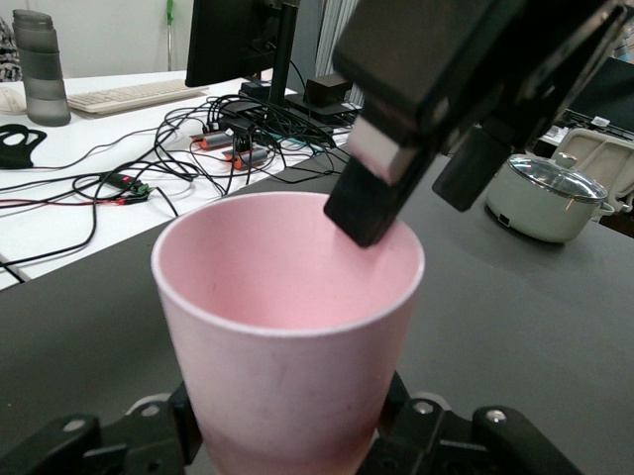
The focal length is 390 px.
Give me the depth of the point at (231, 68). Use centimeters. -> Roughly 91.3 cm.
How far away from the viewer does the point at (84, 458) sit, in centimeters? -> Roughly 10.2 cm.
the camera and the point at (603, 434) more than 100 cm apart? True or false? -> False.
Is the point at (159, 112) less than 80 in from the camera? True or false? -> True.
